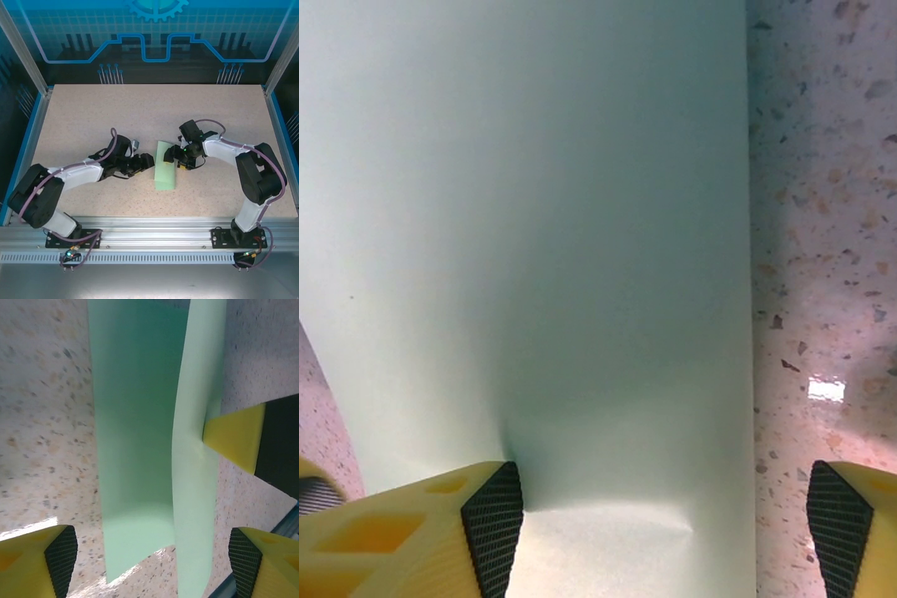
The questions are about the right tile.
- offset fingertips→the paper located at column 507, row 250, gripper frame, all three axes
I need it in meters. Format: JSON Count right and up and forward as positive.
- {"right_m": -0.031, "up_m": 0.040, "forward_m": 0.021}
